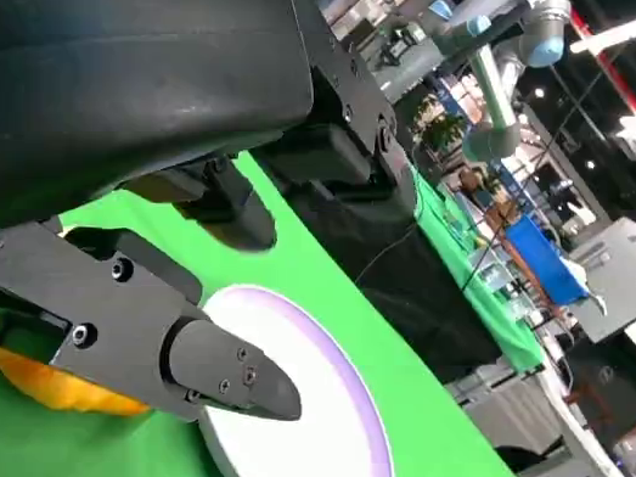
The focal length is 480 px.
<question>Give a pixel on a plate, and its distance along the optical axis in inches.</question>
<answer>(316, 444), 13.5 in</answer>
